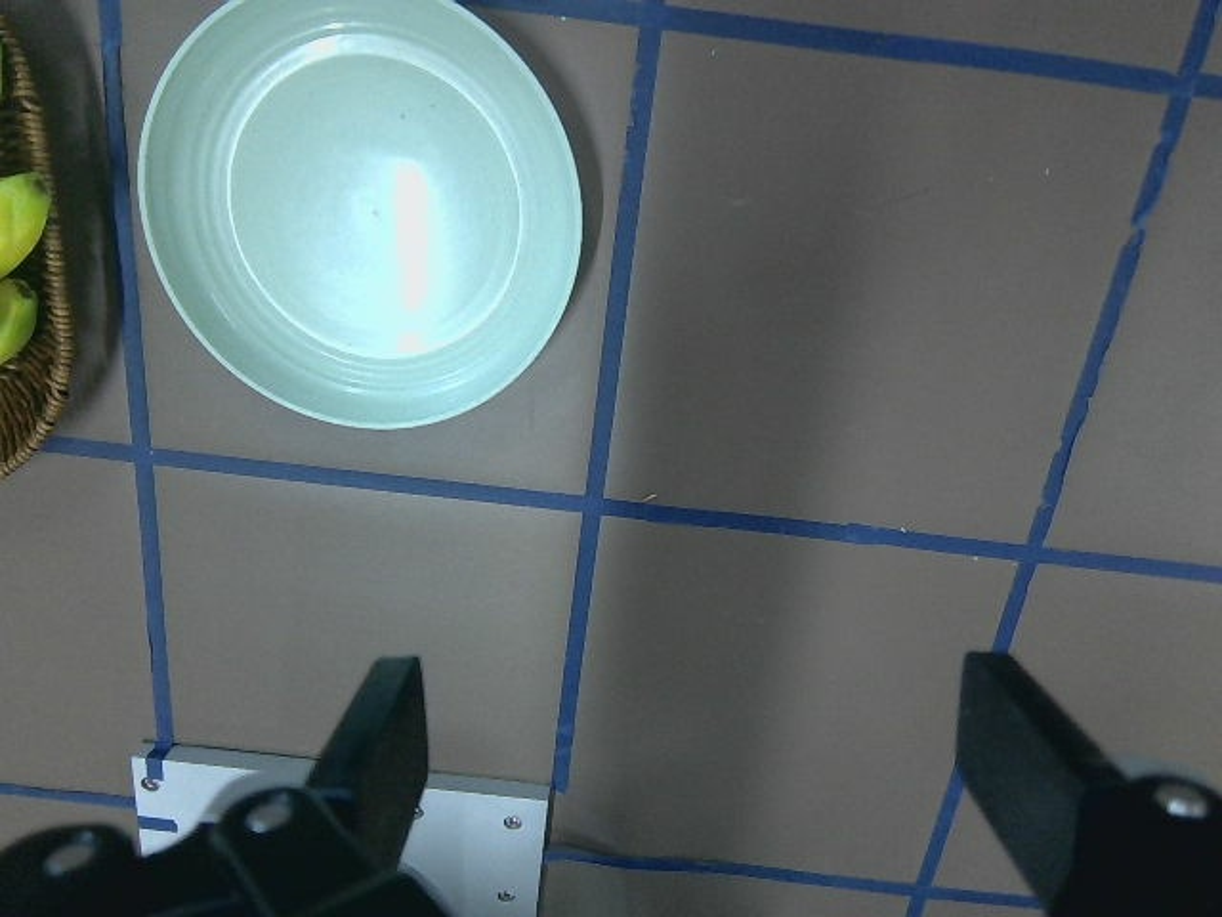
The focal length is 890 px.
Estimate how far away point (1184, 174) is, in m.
0.41
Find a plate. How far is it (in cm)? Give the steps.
Location: (358, 190)
Opposite edges: (142, 213), (579, 213)
Size in the image = 579 - 142 = 437 px
Actual size: about 19.5 cm
Distance from the camera = focal length * actual size / size in the image = 890 * 19.5 / 437 = 39.7 cm
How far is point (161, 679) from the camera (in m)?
0.52
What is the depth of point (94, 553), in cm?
48.8
